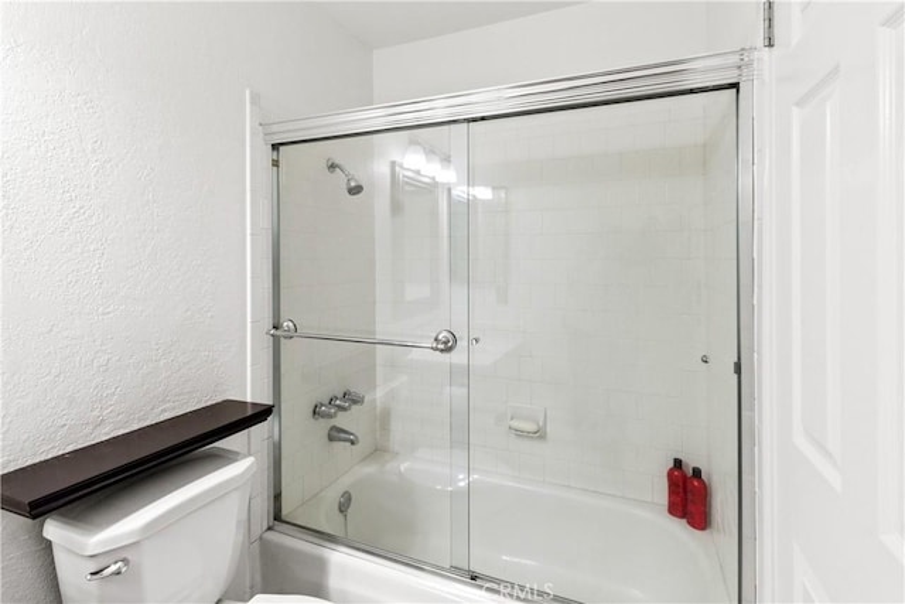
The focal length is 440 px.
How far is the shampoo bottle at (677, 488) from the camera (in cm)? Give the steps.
Endpoints: (677, 457), (677, 518)
Actual size ≈ 21.8 cm
Size in the image = 518 − 457 = 61 px
Distance from the camera = focal length × actual size ÷ size in the image = 440 × 21.8 ÷ 61 = 157.2 cm
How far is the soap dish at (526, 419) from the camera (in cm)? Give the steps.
Endpoints: (507, 421), (546, 421)
Actual size ≈ 15.6 cm
Size in the image = 546 − 507 = 39 px
Distance from the camera = focal length × actual size ÷ size in the image = 440 × 15.6 ÷ 39 = 176.0 cm
